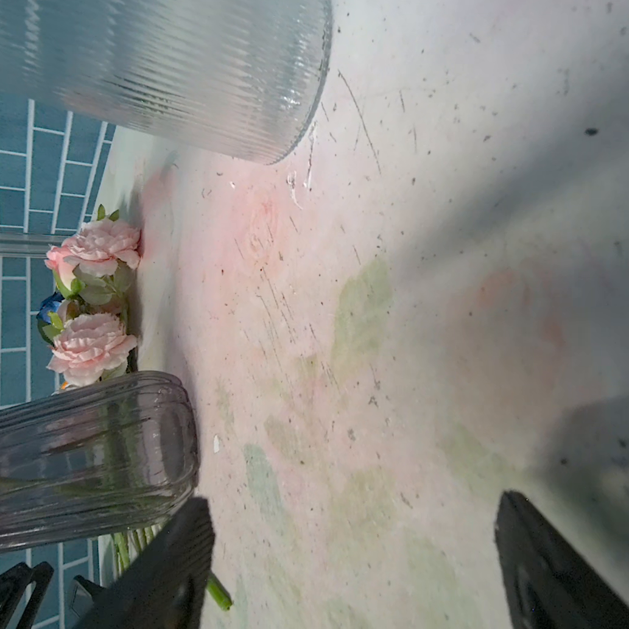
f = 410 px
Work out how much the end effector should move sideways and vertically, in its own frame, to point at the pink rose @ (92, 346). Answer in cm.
Move 25 cm to the left and 15 cm down.

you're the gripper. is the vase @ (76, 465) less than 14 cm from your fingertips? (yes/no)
No.

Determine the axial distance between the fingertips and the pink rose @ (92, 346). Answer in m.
About 0.26 m, forward only.

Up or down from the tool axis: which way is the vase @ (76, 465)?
To aim directly at the vase @ (76, 465), the end effector must shift, in its own frame, down.

